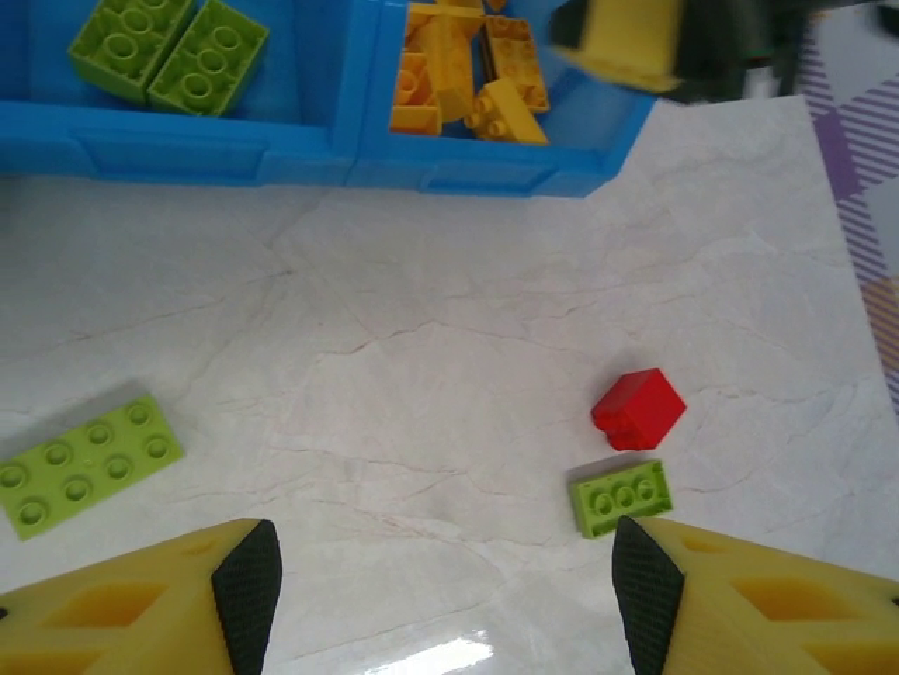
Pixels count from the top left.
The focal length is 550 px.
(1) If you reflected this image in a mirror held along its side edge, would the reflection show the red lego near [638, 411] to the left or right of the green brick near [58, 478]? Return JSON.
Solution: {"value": "left"}
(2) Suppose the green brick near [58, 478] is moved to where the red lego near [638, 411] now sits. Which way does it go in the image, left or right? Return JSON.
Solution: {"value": "right"}
